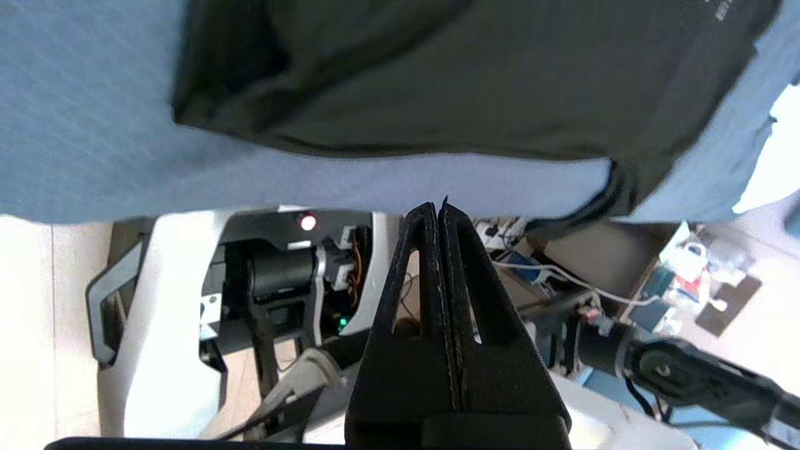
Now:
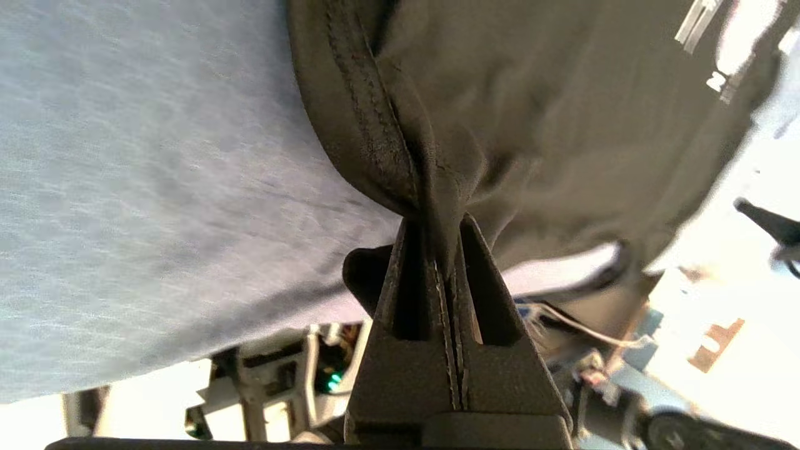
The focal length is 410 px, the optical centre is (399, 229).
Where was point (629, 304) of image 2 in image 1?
[636, 262]
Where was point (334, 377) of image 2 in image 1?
[341, 322]
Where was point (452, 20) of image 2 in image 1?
out of view
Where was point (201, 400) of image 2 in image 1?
[214, 333]
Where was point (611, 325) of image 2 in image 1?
[620, 285]
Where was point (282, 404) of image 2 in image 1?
[291, 340]
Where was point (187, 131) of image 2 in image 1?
out of view
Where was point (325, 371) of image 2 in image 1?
[333, 316]
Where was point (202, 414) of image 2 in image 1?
[216, 348]
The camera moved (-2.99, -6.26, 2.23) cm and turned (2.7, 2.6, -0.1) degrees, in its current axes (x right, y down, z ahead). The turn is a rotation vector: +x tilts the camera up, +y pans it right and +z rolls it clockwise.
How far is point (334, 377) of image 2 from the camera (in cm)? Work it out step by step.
In image 1: (341, 322)
Lens distortion: small
Corrected for the turn = (341, 322) rotated by (-2.7, -2.6, 0.1) degrees = (321, 343)
Parallax in y = 343 - 377 = -34 px
Pixels from centre = 343 - 229 = 114 px
Depth = (focal length * move down - pixels from centre * move ahead) / parallax = (410 * (-6.26) - 114 * 2.23) / (-34) = (-2566.6 - 254.22) / (-34) = -2820.82 / (-34) = 83.0 cm
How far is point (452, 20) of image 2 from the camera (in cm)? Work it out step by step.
In image 1: out of view, so can't triangulate
Depth by eye ~ 15.6 cm
